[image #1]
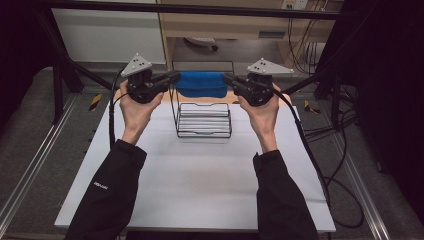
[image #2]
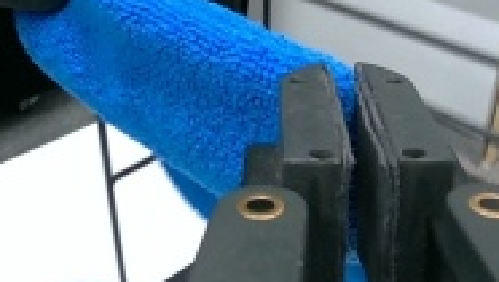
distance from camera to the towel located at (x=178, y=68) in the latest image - 0.16 meters.
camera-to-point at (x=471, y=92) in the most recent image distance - 1.49 meters.
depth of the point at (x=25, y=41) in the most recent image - 0.20 meters.
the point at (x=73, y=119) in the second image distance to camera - 1.72 meters.
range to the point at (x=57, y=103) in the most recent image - 1.79 meters.
